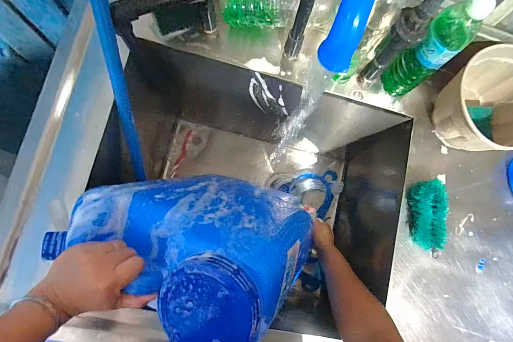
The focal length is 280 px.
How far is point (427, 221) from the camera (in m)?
0.484
